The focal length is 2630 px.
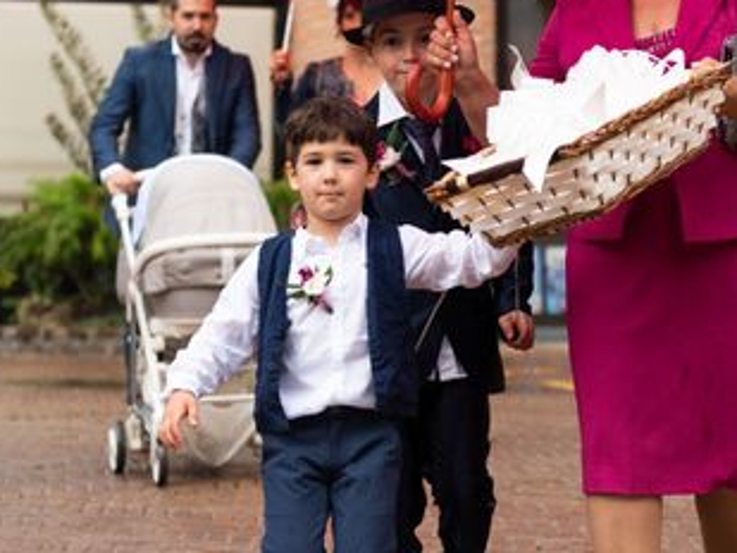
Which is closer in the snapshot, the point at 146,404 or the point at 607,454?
the point at 607,454

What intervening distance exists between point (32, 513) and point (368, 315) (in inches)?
172

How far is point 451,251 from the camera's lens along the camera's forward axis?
18.1 ft

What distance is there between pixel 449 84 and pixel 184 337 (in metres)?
5.38

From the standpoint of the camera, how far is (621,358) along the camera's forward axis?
5507 mm

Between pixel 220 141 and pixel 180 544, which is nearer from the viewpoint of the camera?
pixel 180 544

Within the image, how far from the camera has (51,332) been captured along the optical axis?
21.0m

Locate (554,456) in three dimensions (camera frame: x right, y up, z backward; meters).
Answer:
(0.84, -0.81, -11.83)

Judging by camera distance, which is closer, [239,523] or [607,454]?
[607,454]

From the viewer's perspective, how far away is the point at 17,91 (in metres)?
22.8

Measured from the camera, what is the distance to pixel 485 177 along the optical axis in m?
4.99

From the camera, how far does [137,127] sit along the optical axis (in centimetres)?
1146

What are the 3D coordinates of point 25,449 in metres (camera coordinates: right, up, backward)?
(-1.61, -0.81, -12.35)

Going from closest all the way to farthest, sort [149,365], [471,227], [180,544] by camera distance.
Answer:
1. [471,227]
2. [180,544]
3. [149,365]

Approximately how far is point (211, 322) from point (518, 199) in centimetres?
86

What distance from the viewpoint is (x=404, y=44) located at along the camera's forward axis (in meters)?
5.82

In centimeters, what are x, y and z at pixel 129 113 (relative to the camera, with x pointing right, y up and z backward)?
(-104, 71, -1143)

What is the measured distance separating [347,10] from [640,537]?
3.77 meters

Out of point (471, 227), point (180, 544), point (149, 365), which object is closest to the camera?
point (471, 227)

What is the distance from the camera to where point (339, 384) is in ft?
17.9

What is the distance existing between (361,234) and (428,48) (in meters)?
0.42

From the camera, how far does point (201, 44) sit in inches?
444

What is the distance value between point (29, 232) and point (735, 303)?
16020mm
